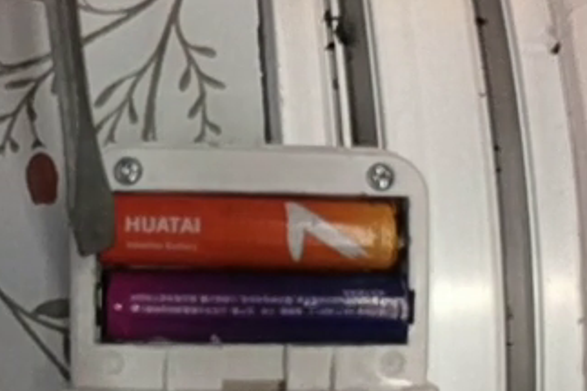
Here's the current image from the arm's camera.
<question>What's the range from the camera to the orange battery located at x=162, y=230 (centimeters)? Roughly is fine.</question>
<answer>approximately 8 centimeters</answer>
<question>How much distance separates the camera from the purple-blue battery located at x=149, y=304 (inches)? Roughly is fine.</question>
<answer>approximately 3 inches</answer>
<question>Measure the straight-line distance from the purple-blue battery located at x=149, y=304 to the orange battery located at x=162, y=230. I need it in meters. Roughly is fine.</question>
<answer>approximately 0.01 meters</answer>
